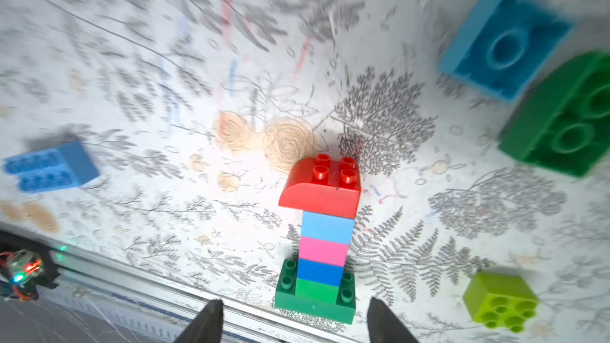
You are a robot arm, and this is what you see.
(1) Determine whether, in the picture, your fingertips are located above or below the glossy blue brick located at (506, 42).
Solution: The fingertips appear below the glossy blue brick located at (506, 42) in the picture.
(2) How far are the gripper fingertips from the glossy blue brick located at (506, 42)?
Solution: Around 13.9 centimeters to the glossy blue brick located at (506, 42).
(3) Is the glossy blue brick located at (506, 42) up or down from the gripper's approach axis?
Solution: For pointing at the glossy blue brick located at (506, 42), the required vertical shift in the end effector's frame is up.
